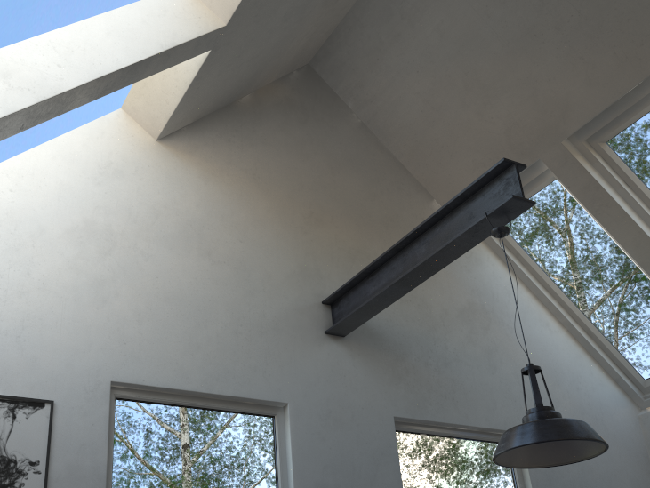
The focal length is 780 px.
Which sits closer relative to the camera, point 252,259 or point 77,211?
point 77,211

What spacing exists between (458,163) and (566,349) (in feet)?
5.02

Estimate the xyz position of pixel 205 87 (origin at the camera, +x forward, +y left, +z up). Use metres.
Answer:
(4.38, 0.67, 0.88)

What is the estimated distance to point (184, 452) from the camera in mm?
3815

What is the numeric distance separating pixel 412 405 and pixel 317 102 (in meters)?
2.18

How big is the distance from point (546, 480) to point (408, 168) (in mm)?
2265

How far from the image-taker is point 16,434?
3331 millimetres

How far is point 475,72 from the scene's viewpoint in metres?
4.96

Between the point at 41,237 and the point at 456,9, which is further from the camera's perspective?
the point at 456,9

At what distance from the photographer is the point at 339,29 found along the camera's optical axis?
17.5 ft

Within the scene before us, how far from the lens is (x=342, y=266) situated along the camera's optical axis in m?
4.84

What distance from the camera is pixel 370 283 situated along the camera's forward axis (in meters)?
4.32

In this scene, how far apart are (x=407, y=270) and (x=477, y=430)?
141cm

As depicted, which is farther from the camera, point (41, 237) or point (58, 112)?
point (41, 237)

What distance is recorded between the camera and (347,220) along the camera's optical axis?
506cm

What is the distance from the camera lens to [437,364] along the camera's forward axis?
4.87 m

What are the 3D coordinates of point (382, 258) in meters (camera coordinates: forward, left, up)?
(4.18, -0.30, -0.08)

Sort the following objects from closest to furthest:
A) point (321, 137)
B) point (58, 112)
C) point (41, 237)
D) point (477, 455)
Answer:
point (58, 112), point (41, 237), point (477, 455), point (321, 137)

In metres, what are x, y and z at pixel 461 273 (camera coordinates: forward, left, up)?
(5.39, -0.93, -0.20)

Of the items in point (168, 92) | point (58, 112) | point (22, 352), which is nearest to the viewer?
point (58, 112)

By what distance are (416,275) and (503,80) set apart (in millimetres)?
1616

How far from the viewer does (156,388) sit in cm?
383

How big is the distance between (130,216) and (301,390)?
133 cm
